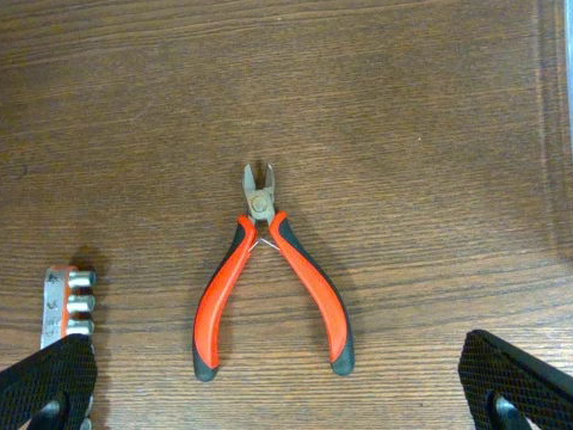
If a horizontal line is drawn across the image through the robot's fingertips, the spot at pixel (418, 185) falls above it.
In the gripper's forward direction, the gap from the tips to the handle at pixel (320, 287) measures 3.0 inches.
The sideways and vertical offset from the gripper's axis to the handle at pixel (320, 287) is 0.8 inches to the right and 1.5 inches down.
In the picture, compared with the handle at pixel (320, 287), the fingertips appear lower.
